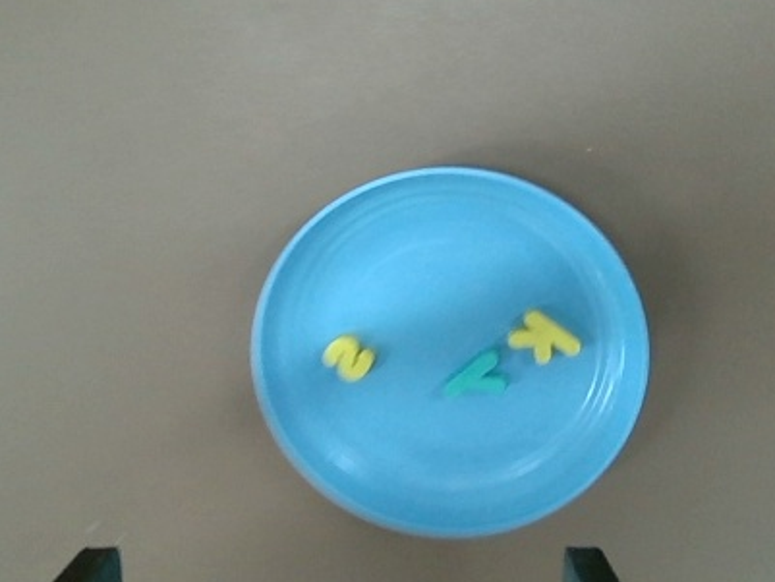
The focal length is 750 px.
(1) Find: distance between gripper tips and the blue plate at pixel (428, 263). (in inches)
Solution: About 9.1 in
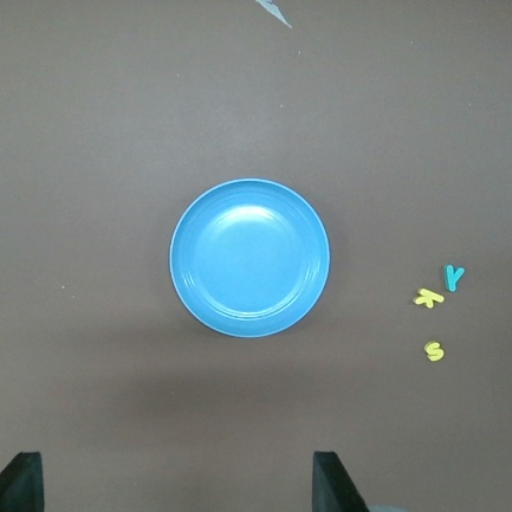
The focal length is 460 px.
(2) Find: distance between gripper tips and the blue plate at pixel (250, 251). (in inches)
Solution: About 17.3 in
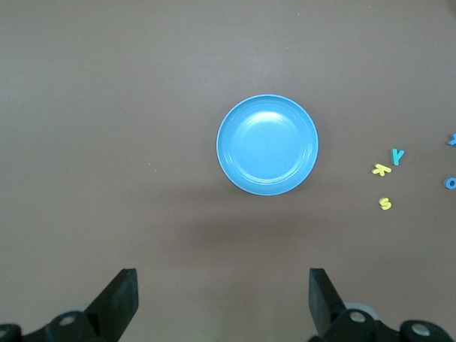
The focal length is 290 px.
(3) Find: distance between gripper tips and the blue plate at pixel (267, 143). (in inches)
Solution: About 17.2 in
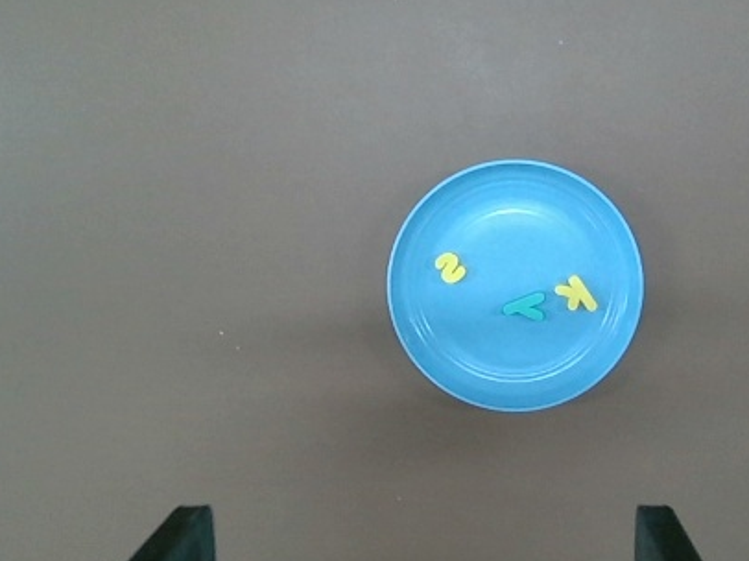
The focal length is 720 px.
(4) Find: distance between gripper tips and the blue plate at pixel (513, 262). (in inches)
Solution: About 16.2 in
